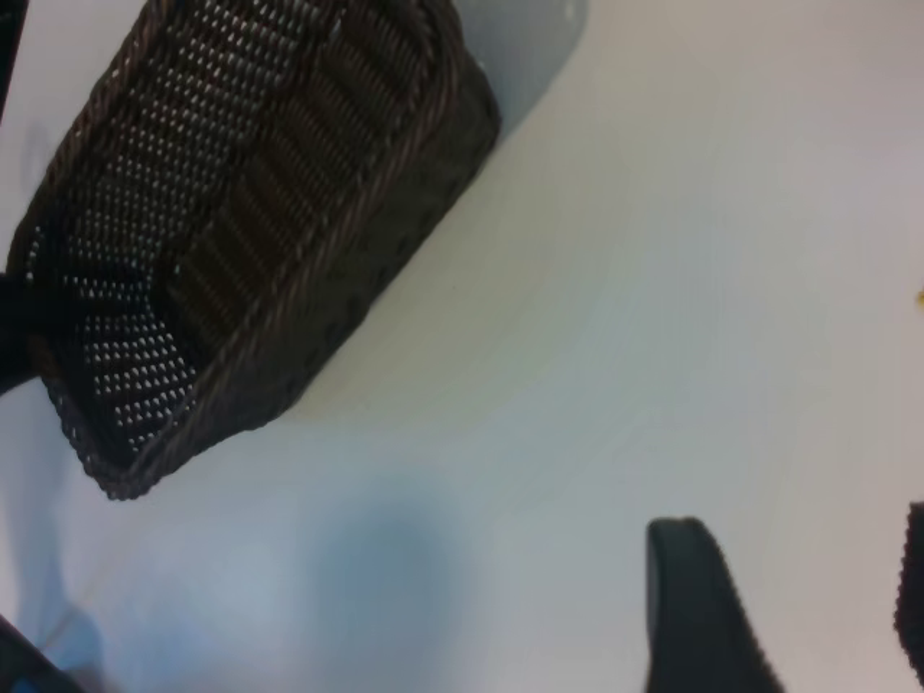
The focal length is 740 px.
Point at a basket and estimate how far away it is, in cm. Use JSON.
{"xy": [247, 233], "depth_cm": 47.0}
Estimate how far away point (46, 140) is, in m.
0.627
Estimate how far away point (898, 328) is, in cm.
28.9
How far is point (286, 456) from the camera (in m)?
0.453
